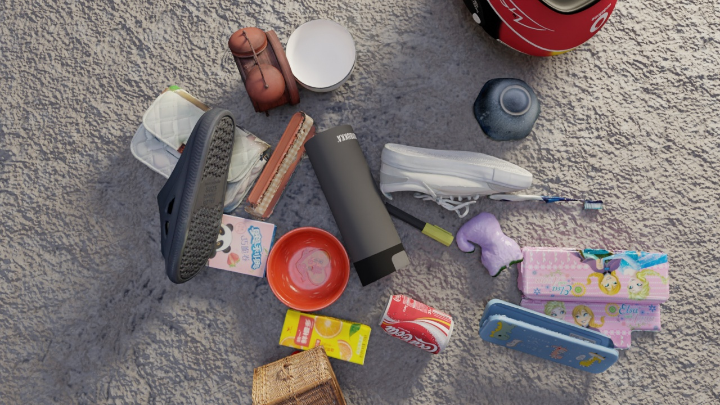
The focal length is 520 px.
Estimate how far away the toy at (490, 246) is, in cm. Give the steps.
Opposite edges: (467, 221), (506, 268)
True size across the view ≈ 9.7 cm
Size in pixels = √((506 − 467)² + (268 − 221)²) = 61 px
Depth = focal length × true size ÷ size in pixels = 520 × 9.7 ÷ 61 = 82.7 cm
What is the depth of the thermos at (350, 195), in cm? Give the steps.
Opposite edges: (323, 131), (385, 276)
True size across the view ≈ 24.7 cm
Size in pixels = √((385 − 323)² + (276 − 131)²) = 158 px
Depth = focal length × true size ÷ size in pixels = 520 × 24.7 ÷ 158 = 81.3 cm
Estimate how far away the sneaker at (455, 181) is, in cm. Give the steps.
Opposite edges: (379, 171), (530, 187)
True size across the view ≈ 23.8 cm
Size in pixels = √((530 − 379)² + (187 − 171)²) = 152 px
Depth = focal length × true size ÷ size in pixels = 520 × 23.8 ÷ 152 = 81.4 cm
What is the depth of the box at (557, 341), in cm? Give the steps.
Opposite edges: (481, 317), (618, 357)
True size across the view ≈ 21.8 cm
Size in pixels = √((618 − 481)² + (357 − 317)²) = 143 px
Depth = focal length × true size ÷ size in pixels = 520 × 21.8 ÷ 143 = 79.3 cm
